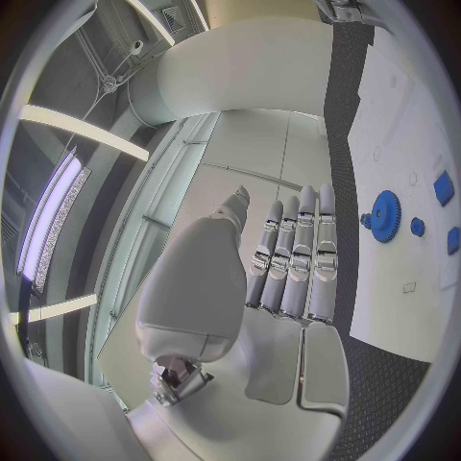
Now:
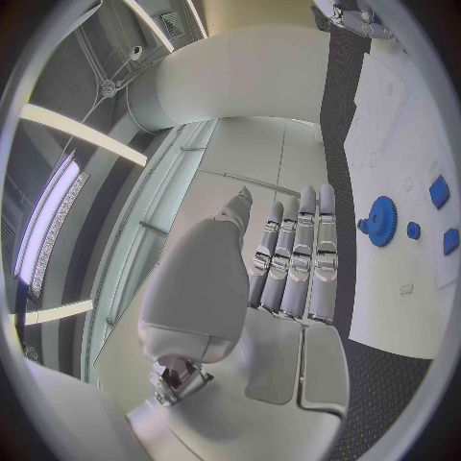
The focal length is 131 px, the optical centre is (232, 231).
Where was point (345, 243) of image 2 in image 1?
[347, 238]
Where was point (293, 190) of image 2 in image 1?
[296, 184]
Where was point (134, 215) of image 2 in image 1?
[137, 209]
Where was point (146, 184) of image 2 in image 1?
[149, 179]
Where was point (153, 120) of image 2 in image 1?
[155, 114]
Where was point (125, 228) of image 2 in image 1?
[128, 222]
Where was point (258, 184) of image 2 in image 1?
[261, 178]
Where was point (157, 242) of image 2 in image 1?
[160, 236]
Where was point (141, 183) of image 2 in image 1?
[144, 178]
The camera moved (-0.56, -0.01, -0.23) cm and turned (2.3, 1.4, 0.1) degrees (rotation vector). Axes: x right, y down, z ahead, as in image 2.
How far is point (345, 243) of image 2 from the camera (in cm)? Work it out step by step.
In image 1: (347, 238)
Lens distortion: too large to triangulate
Depth by eye ≈ 25.0 cm
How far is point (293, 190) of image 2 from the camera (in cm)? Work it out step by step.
In image 1: (296, 184)
Lens distortion: too large to triangulate
Depth by eye ≈ 119.9 cm
